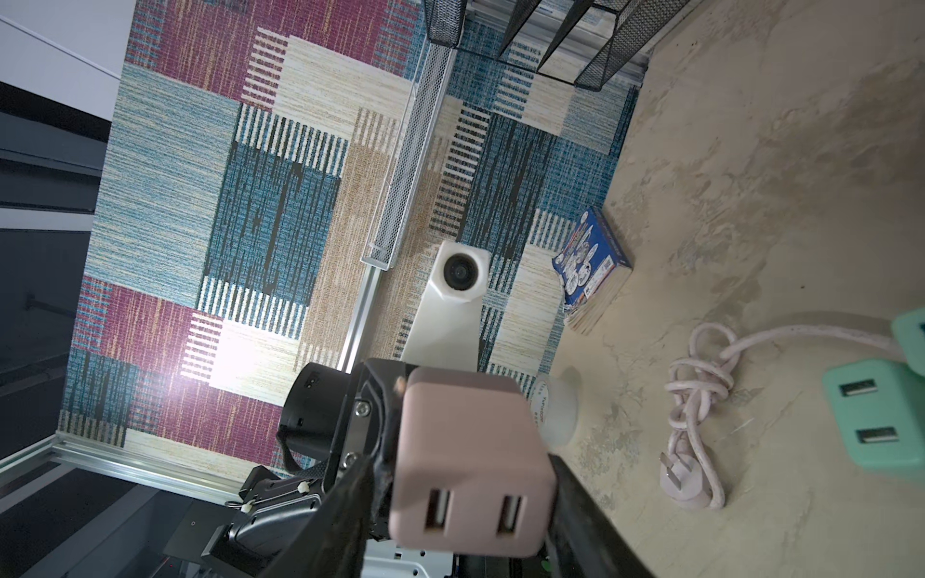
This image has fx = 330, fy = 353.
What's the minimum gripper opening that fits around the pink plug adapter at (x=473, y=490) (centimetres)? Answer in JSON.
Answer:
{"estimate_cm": 3.9}
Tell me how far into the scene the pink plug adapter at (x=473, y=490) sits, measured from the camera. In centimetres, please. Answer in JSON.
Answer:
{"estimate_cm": 7.8}
